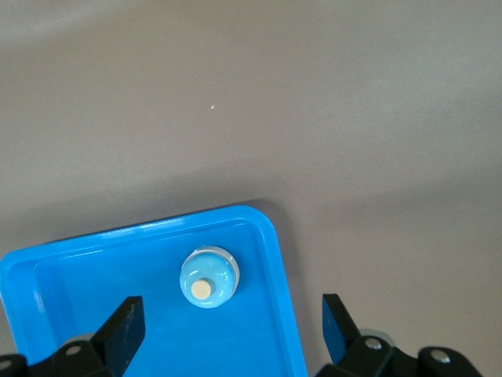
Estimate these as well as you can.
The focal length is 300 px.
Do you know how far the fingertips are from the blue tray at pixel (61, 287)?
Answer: approximately 31.0 cm
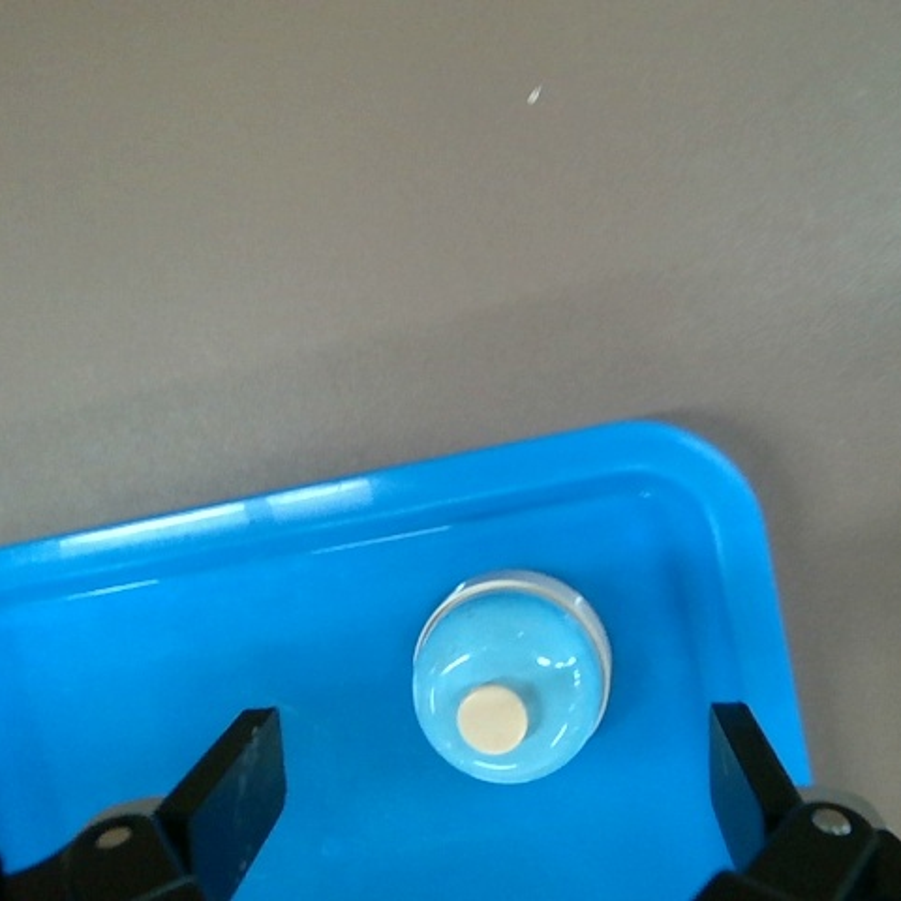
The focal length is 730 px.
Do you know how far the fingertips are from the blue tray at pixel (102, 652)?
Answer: approximately 18.2 cm
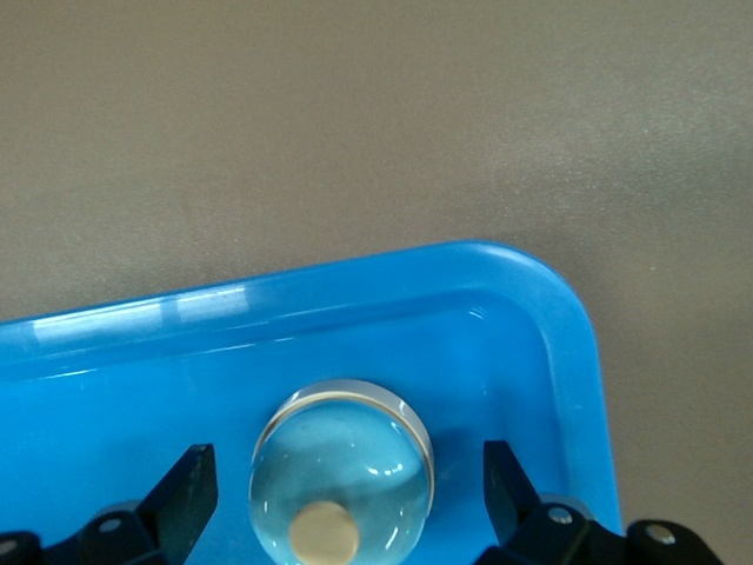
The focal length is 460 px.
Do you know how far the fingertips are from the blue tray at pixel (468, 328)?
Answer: approximately 6.1 cm
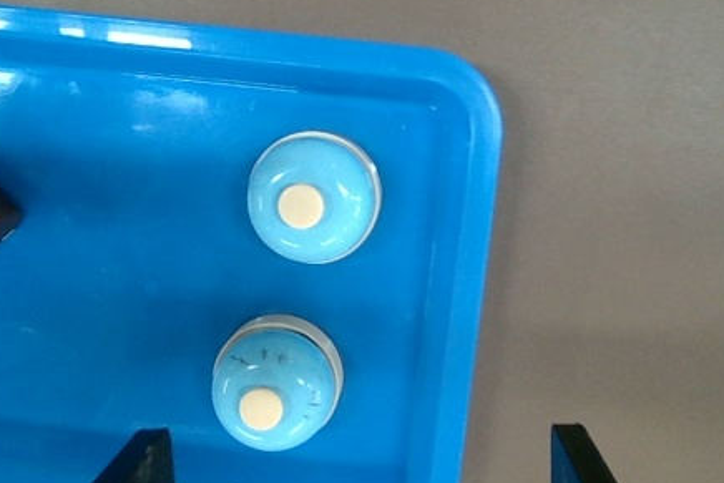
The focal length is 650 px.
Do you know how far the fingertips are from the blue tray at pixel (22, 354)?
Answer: approximately 26.2 cm
